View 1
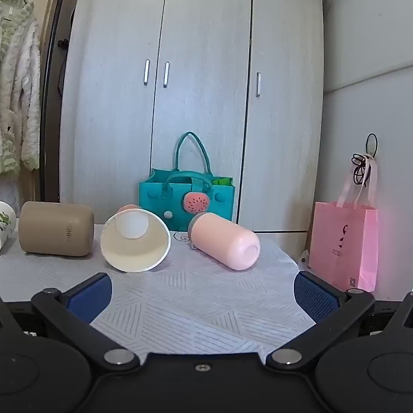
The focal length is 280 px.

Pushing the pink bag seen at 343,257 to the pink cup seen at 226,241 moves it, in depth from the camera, closer
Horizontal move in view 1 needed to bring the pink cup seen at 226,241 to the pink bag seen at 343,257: right.
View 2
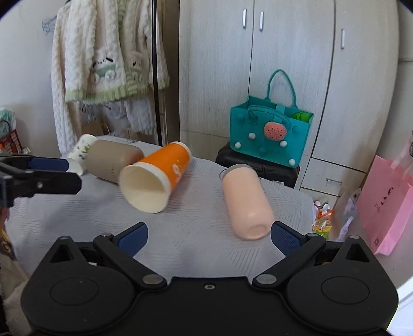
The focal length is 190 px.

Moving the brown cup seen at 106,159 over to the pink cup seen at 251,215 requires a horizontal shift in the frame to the right.
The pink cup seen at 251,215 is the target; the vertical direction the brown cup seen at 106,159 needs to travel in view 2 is down.
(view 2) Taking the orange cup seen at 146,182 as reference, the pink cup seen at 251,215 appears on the right side in the photo.
